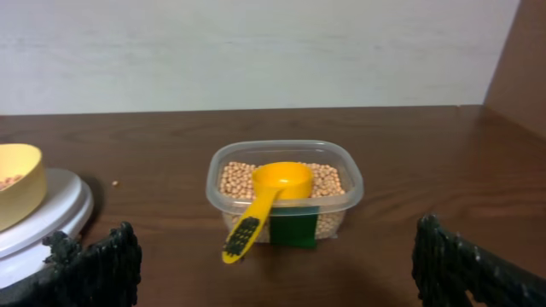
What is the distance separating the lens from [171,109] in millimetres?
604

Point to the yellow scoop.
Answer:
[277,184]

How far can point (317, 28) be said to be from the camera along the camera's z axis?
1.771 feet

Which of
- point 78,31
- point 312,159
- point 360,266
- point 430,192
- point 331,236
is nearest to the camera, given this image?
point 360,266

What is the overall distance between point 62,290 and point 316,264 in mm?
249

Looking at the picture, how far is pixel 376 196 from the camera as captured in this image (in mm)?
363

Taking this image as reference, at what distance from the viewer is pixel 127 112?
59.9cm

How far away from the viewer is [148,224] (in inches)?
12.85

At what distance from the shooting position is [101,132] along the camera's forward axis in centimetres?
52.9

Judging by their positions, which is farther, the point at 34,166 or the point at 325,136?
the point at 325,136

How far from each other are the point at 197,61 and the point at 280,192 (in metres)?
0.401

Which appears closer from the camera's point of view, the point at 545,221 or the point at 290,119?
the point at 545,221

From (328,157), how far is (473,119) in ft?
1.374

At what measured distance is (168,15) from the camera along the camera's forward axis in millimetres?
511

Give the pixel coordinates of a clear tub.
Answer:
(281, 146)

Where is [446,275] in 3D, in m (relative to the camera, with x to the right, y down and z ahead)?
(0.052, 0.037, 0.081)

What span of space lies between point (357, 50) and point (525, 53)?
32.2 centimetres

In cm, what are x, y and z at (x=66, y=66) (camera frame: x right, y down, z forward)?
(-40.4, -16.8, 54.3)

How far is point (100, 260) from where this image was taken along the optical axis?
75 mm
